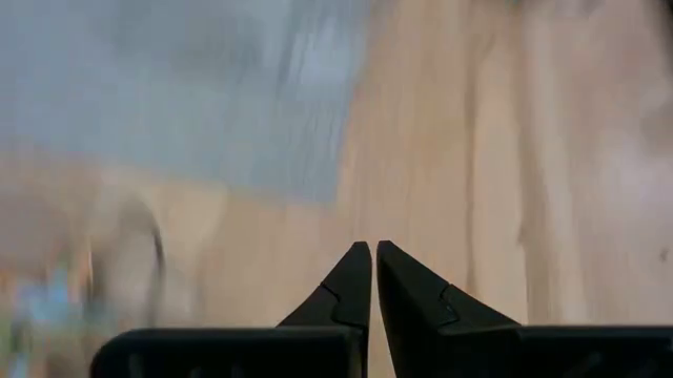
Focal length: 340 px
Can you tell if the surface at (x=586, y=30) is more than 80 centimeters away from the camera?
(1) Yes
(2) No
2
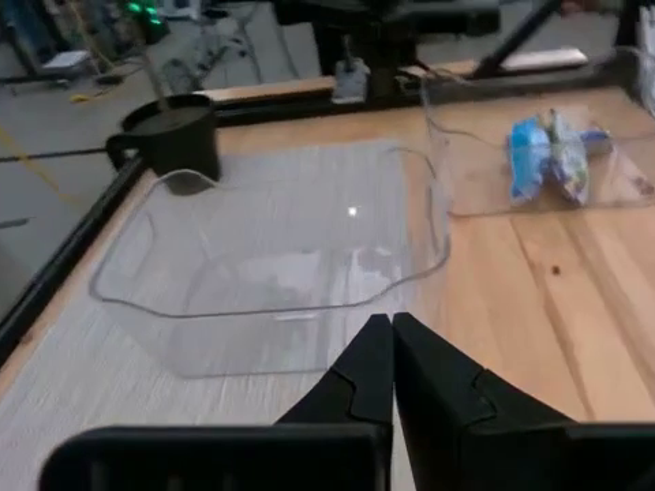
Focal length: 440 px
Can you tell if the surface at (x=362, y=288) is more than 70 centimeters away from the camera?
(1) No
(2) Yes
1
